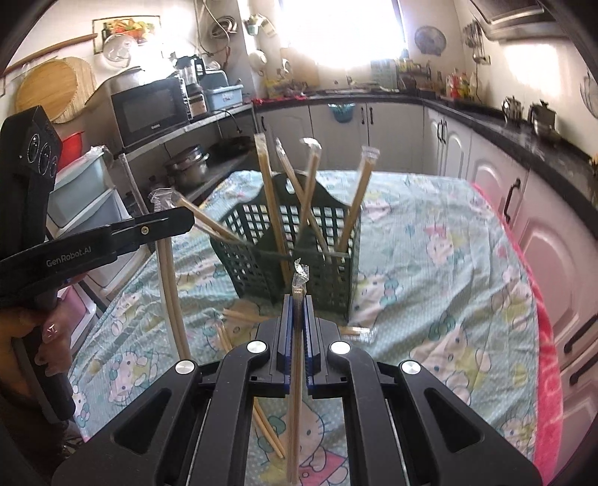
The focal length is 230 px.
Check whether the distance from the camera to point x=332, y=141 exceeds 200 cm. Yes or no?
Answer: no
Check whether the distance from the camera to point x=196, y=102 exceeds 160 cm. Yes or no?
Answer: no
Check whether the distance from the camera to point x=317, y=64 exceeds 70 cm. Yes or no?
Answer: yes
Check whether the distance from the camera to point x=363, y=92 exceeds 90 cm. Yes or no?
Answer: yes
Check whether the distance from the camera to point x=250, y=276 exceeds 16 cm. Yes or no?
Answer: yes
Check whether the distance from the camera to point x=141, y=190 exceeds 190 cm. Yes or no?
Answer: no
